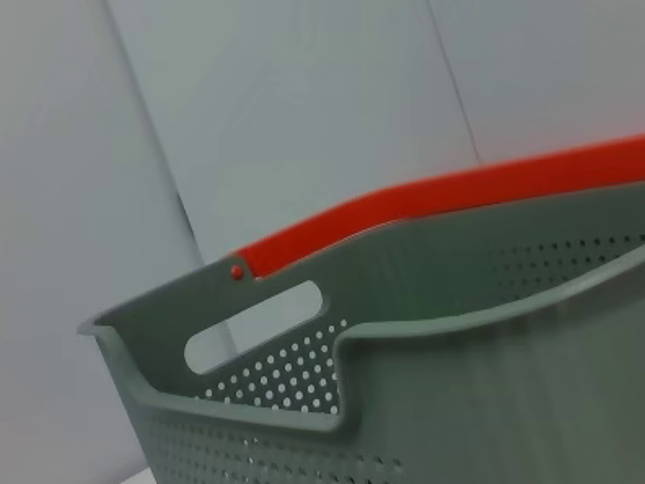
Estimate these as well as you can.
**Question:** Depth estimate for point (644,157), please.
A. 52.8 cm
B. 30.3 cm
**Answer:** A

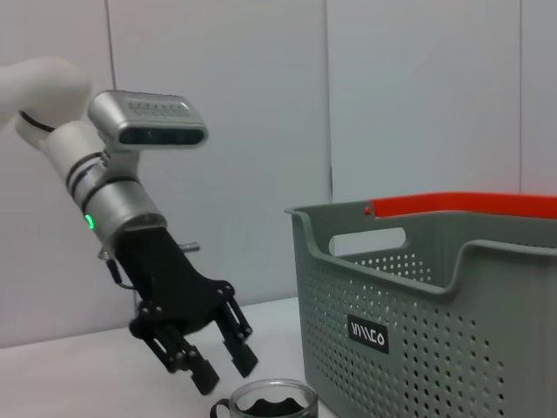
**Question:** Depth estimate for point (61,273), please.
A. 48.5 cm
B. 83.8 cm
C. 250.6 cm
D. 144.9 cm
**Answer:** B

